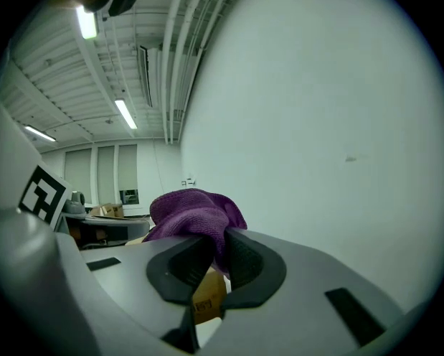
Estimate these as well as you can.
Operator: Out of pixel x=120, y=173 and the purple cloth at x=192, y=211, which one is the farther away?
Robot: Pixel x=120, y=173
Operator: So how far away from us is pixel x=162, y=234 in this picture?
Robot: About 0.09 metres
Operator: distance from camera to pixel x=149, y=183?
Robot: About 3.12 metres
Operator: How much distance separates the camera from pixel x=179, y=195?
Robot: About 0.10 metres
Operator: Checking: how far is pixel x=156, y=146 from my camera right now?
Robot: About 3.29 metres
Operator: Of pixel x=248, y=123 and pixel x=134, y=214, which lies nearer to the camera?
Robot: Pixel x=248, y=123
